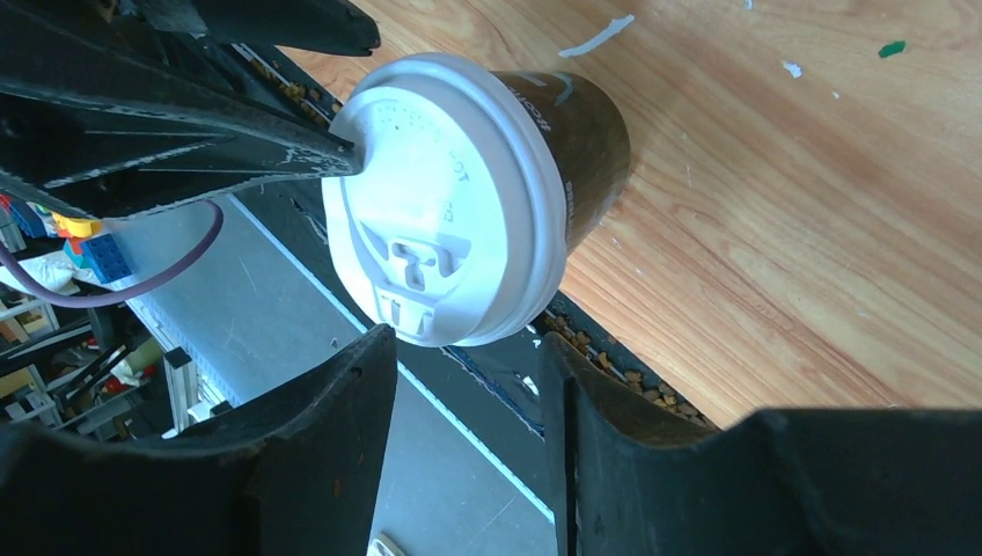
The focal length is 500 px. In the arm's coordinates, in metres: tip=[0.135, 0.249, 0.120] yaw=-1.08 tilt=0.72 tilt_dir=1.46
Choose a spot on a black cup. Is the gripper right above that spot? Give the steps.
Black cup: at (571, 109)
Where the gripper would land: (466, 335)
Gap right in the picture ≈ -0.001 m
Gap up in the picture ≈ 0.056 m
Picture right, in the arm's axes = (cos(yaw), sin(yaw)) = (cos(-1.08), sin(-1.08)) = (0.471, -0.882)
Picture up, in the arm's axes = (-sin(yaw), cos(yaw)) = (0.882, 0.471)
Move = gap right × picture right + gap up × picture up = -0.001 × (0.471, -0.882) + 0.056 × (0.882, 0.471) = (0.049, 0.027) m
Goal = tip + move = (0.135, 0.249) + (0.049, 0.027) = (0.184, 0.276) m
Length of the move = √(0.049² + 0.027²) = 0.056 m
Lined up (within 0.02 m)? 0.056 ≥ 0.02, so no
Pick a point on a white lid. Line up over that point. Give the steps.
White lid: at (448, 242)
Where the gripper would land: (466, 335)
Gap right in the picture ≈ -0.007 m
Gap up in the picture ≈ 0.027 m
Picture right, in the arm's axes = (cos(yaw), sin(yaw)) = (cos(-1.08), sin(-1.08)) = (0.471, -0.882)
Picture up, in the arm's axes = (-sin(yaw), cos(yaw)) = (0.882, 0.471)
Move = gap right × picture right + gap up × picture up = -0.007 × (0.471, -0.882) + 0.027 × (0.882, 0.471) = (0.021, 0.019) m
Goal = tip + move = (0.135, 0.249) + (0.021, 0.019) = (0.156, 0.268) m
Length of the move = √(0.021² + 0.019²) = 0.028 m
Lined up already (within 0.02 m)? 0.028 ≥ 0.02, so no
